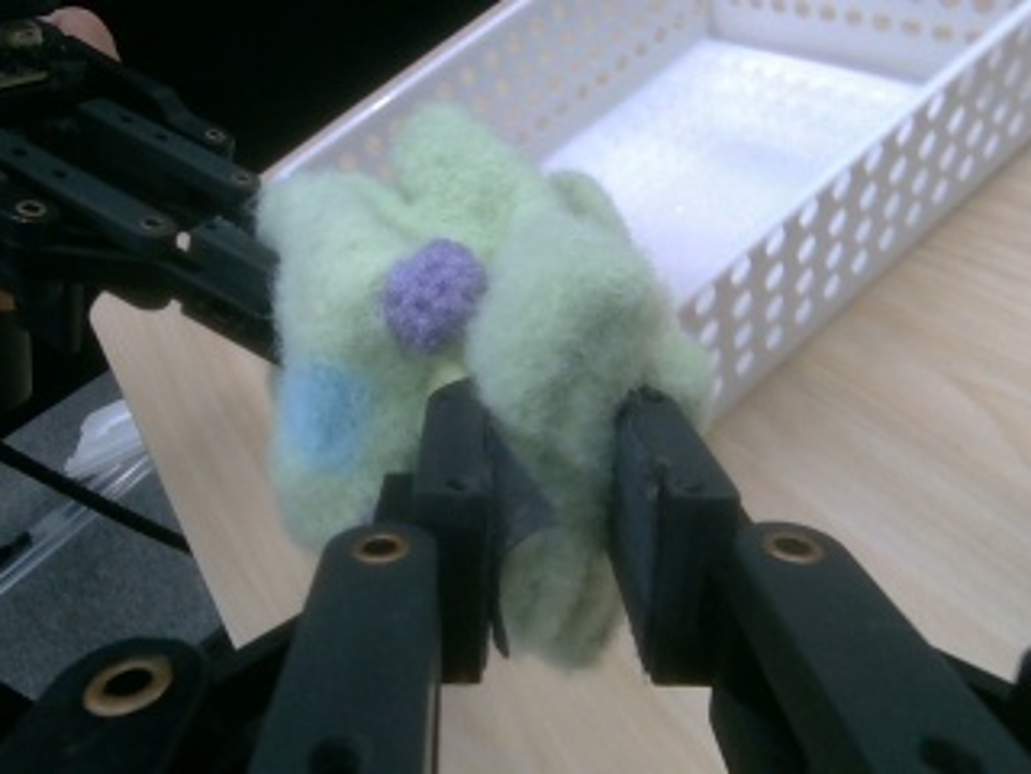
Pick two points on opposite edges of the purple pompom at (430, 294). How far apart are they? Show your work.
Real size ≈ 1.2 cm
Edge pixels: (390, 274), (471, 314)
Apparent size = √((471 - 390)² + (314 - 274)²) = 90 px
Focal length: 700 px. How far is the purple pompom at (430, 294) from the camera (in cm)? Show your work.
Distance = focal length × real size / apparent size = 700 × 1.2 / 90 = 9.3 cm
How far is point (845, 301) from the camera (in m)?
0.263
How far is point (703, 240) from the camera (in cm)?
32.0
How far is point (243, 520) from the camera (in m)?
0.319
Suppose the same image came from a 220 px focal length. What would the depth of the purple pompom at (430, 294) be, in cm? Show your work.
Distance = focal length × real size / apparent size = 220 × 1.2 / 90 = 2.9 cm
